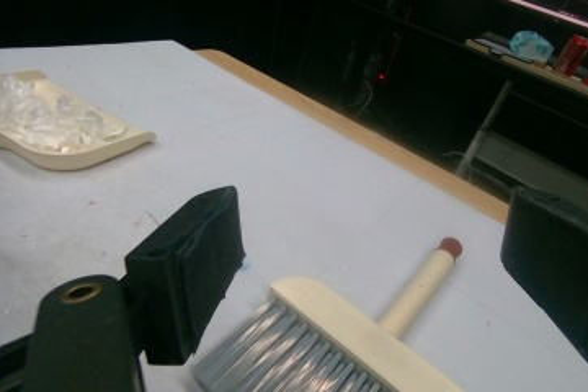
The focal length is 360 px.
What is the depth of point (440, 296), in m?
0.309
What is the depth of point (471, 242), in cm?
38.3
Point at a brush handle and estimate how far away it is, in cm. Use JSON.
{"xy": [415, 296], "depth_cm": 27.4}
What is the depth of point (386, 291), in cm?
29.7
